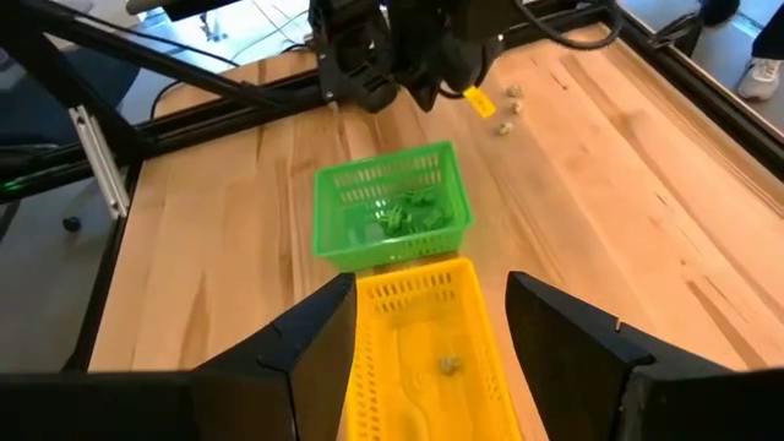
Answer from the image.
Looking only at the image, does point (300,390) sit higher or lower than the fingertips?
Lower
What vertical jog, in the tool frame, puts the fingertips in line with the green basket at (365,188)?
Down by 0.068 meters
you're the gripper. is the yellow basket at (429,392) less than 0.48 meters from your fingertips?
Yes
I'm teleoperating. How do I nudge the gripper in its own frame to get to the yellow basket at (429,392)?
Right by 0.014 meters, then down by 0.196 meters, then forward by 0.164 meters
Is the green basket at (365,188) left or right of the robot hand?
Left
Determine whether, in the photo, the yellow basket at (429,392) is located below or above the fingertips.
Below
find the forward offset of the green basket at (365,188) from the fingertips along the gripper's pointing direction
0.338 meters
